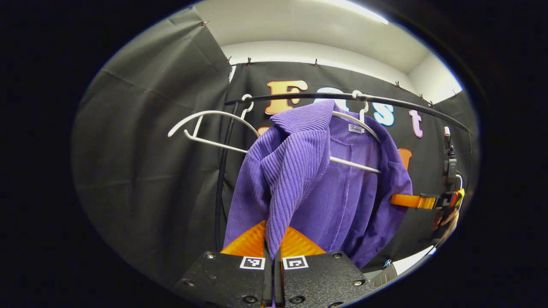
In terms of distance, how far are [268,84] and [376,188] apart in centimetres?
99.1

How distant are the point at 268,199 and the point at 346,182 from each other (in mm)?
173

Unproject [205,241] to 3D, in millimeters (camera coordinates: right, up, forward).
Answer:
(-447, -638, 640)

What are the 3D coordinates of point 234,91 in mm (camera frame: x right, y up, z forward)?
(-310, 578, 935)

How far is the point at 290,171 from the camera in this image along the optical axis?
0.382 feet

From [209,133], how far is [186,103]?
0.27 meters

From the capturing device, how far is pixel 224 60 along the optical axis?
31.18 inches

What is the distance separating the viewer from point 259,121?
849 millimetres

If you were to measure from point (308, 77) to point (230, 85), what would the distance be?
2.026 feet

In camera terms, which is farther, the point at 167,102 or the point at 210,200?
the point at 210,200

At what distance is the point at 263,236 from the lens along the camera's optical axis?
0.10 meters

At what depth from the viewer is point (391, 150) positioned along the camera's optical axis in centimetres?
21.0

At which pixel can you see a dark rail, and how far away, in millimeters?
(324,96), 281 millimeters

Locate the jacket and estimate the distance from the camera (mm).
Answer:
(338, 193), 232 mm

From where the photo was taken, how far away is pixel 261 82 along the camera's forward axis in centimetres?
90.7

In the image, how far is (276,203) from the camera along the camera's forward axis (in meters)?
0.11

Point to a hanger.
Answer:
(356, 165)

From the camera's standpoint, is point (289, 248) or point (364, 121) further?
point (364, 121)

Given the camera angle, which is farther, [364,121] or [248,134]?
[248,134]

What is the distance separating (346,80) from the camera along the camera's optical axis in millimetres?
782
